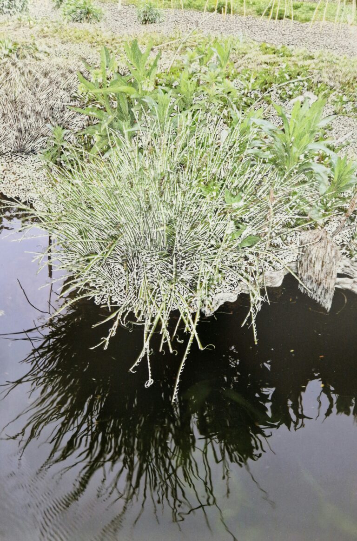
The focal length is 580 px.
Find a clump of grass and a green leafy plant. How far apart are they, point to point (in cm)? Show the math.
Clump of grass: at (168, 224), depth ≈ 178.6 cm
Green leafy plant: at (116, 95), depth ≈ 196.1 cm
Gap in the image plane ≈ 48.9 cm
Depth gap = 196.1 − 178.6 = 17.5 cm
Total distance = √(gap in the image plane² + depth gap²) = √(48.9² + 17.5²) = 51.9 cm
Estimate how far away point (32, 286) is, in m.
1.936
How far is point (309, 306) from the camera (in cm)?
190.6
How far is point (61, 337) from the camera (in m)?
1.755
